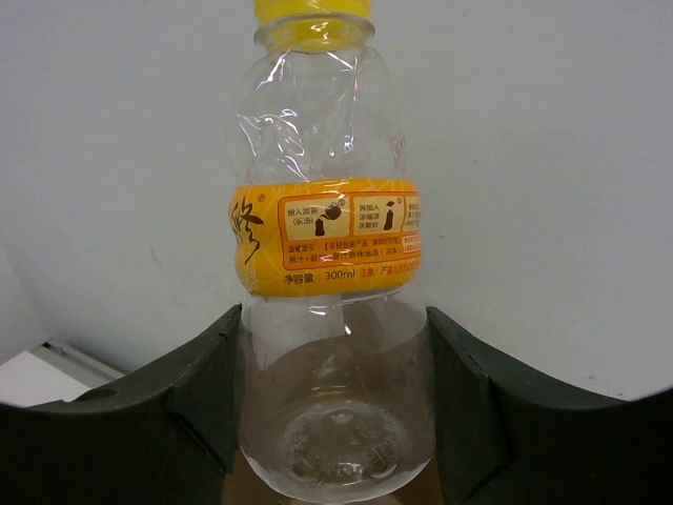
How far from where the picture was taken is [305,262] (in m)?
0.106

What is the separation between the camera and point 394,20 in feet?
0.767

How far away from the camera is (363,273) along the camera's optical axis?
10.8 centimetres

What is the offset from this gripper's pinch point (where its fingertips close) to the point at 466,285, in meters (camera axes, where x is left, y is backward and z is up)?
(-0.088, -0.140, 0.002)

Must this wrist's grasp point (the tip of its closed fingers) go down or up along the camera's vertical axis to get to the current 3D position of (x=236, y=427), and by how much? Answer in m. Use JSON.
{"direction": "down", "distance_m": 0.029}

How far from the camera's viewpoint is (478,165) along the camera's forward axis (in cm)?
24.8

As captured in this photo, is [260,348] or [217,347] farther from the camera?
[260,348]

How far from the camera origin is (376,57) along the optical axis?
24.2cm

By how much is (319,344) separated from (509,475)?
6.0 centimetres

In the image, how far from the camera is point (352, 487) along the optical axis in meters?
0.118

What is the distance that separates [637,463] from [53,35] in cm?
50.3

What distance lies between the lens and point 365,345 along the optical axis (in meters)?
0.122

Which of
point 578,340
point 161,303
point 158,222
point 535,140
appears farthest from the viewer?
point 161,303

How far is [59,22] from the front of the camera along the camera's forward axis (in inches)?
14.39

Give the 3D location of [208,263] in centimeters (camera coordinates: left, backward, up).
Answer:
(13.7, -41.8, -0.6)

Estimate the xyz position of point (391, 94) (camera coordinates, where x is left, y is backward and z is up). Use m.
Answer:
(-0.029, -0.253, 0.100)

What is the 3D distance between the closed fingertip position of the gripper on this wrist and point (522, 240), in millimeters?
160

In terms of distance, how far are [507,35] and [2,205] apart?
696 millimetres

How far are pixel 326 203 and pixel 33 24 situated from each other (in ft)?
1.473

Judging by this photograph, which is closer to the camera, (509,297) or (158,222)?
(509,297)

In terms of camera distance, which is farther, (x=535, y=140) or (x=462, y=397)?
(x=535, y=140)

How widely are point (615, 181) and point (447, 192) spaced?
92 millimetres

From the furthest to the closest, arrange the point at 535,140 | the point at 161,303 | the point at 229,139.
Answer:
1. the point at 161,303
2. the point at 229,139
3. the point at 535,140

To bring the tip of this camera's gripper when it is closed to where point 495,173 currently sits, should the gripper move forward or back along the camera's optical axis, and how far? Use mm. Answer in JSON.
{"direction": "forward", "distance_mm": 97}

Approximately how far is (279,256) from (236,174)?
260 millimetres

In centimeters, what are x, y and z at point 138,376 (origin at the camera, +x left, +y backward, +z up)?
(4.3, -8.7, -2.5)

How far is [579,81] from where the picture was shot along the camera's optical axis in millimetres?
206
